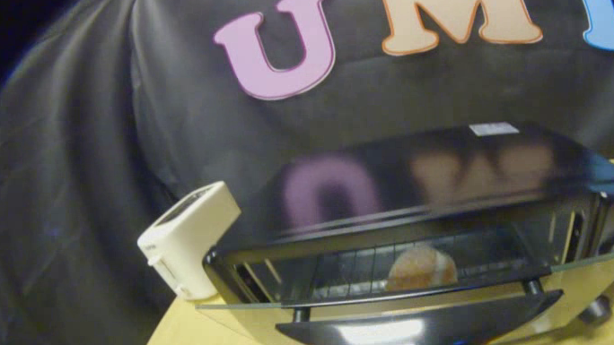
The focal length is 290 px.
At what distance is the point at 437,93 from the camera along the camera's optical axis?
1.827 ft

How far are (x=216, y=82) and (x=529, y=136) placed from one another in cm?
68.7

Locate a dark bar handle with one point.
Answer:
(418, 329)

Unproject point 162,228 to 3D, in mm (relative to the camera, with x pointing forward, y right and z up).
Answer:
(457, -254, -88)

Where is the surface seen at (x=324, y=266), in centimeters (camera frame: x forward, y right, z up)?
(31.6, 1.7, -12.0)

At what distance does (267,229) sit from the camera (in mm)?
203

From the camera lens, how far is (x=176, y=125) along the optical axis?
0.782 m

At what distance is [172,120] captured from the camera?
30.72 inches

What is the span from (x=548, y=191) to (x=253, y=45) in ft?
2.239

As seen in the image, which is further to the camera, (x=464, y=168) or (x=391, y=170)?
(x=391, y=170)

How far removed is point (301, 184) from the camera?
0.275m

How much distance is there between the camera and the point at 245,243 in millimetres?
192

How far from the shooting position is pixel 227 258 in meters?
0.196

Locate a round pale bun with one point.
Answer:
(420, 267)

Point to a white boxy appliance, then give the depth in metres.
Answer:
(188,237), 0.462 metres

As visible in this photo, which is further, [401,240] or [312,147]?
[312,147]

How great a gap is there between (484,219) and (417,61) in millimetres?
512

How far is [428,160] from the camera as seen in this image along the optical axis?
0.767 feet

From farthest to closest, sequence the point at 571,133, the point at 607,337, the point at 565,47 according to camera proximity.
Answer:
the point at 571,133 → the point at 565,47 → the point at 607,337

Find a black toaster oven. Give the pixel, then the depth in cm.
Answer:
(442,174), 19.9 cm

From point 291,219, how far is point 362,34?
521mm
